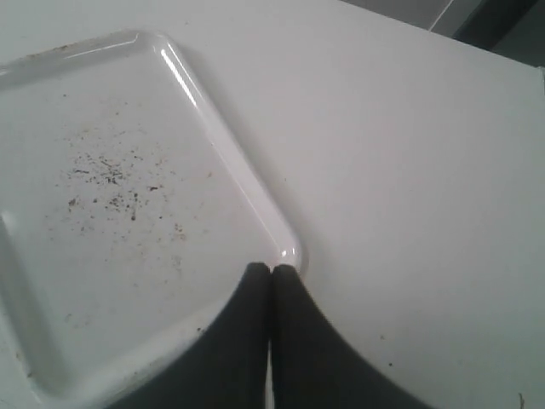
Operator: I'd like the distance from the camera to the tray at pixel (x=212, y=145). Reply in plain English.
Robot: Maybe 0.347 m.
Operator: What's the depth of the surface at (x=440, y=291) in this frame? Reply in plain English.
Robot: 0.336 m.
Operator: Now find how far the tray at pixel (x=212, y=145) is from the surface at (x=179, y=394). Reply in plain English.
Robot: approx 0.296 m
